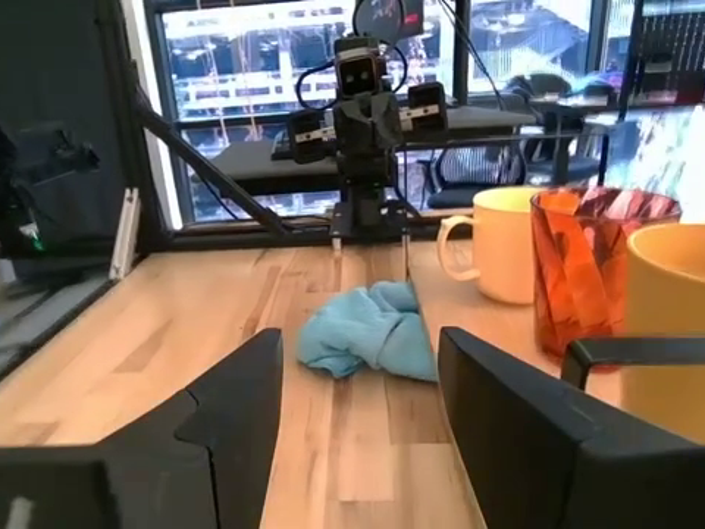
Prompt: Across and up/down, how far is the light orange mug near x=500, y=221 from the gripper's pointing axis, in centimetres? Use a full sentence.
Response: The alignment correction needed for the light orange mug near x=500, y=221 in the gripper frame is 14.6 cm right and 5.6 cm down.

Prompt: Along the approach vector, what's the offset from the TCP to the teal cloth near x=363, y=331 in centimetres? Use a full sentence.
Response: The approach depth from the fingertips to the teal cloth near x=363, y=331 is about 28.0 cm.

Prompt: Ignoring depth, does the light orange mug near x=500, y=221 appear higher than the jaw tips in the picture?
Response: Yes.

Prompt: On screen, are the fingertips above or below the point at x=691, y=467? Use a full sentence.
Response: The fingertips appear above the point at x=691, y=467 in the shot.

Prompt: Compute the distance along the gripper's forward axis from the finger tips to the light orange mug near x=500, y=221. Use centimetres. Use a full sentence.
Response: The fingertips would draw even with the light orange mug near x=500, y=221 after a forward move of 31.0 cm.

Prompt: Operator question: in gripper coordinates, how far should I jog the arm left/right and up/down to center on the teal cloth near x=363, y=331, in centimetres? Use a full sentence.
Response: In the gripper's frame, pointing the fingers straight at the teal cloth near x=363, y=331 calls for a shift of 2.5 cm right and 15.0 cm down.

